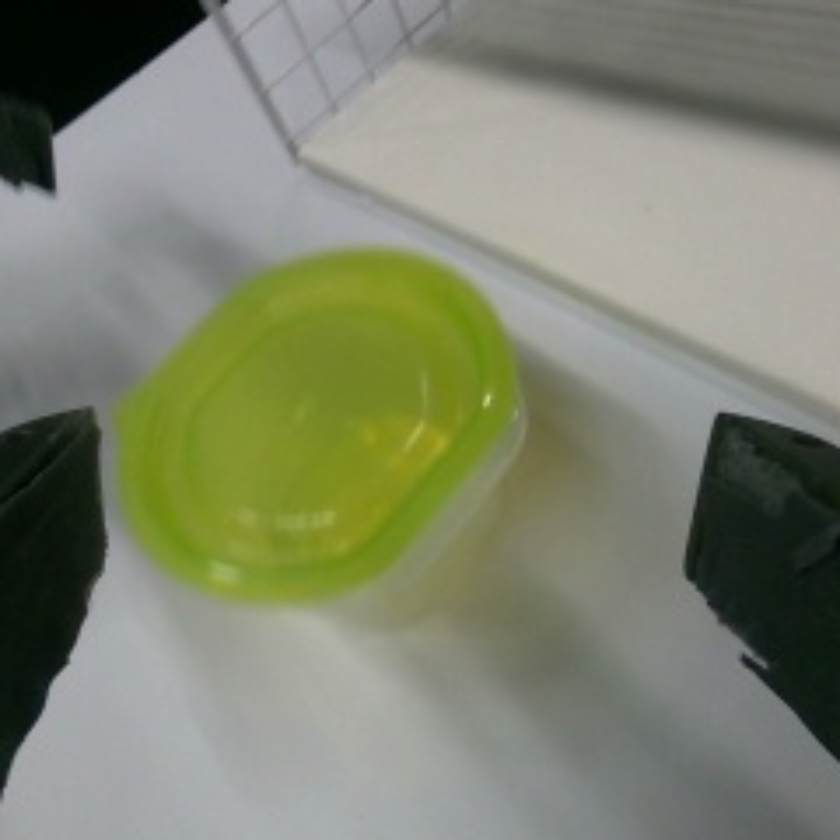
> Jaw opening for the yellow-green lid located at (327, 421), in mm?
around 100 mm
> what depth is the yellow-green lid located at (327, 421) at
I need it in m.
around 0.192 m
